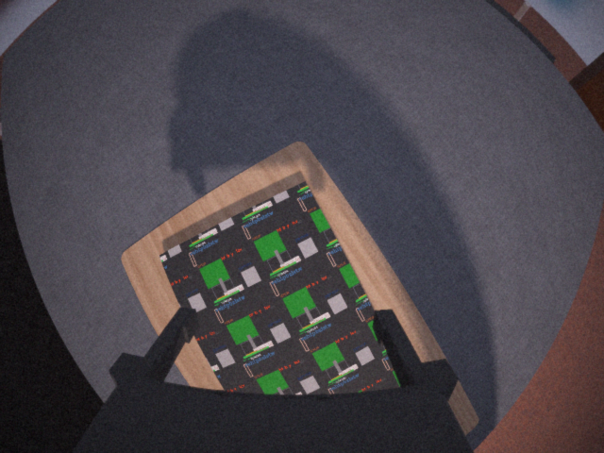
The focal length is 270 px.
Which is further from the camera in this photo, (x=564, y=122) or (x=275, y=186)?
(x=564, y=122)

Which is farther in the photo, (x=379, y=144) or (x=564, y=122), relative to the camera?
(x=564, y=122)

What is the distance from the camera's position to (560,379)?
946 mm

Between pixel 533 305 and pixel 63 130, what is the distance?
0.726 meters

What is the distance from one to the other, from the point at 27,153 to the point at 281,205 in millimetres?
455

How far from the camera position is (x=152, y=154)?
0.278 metres

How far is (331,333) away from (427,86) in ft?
1.108

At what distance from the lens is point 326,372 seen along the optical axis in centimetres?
22.4

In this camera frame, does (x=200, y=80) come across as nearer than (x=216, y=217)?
No

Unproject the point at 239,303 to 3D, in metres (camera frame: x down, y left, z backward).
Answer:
(0.070, 0.057, -0.234)

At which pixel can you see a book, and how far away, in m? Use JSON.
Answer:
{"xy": [279, 302], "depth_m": 0.235}

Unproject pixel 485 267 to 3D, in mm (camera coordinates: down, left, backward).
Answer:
(49, -218, -267)

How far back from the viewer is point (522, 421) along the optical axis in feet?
2.952

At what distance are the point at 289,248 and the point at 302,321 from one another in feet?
0.221

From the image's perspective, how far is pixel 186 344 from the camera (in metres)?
0.238

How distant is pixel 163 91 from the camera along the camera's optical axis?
0.296 meters

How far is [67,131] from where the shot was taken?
28.2cm

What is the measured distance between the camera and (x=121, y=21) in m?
0.333
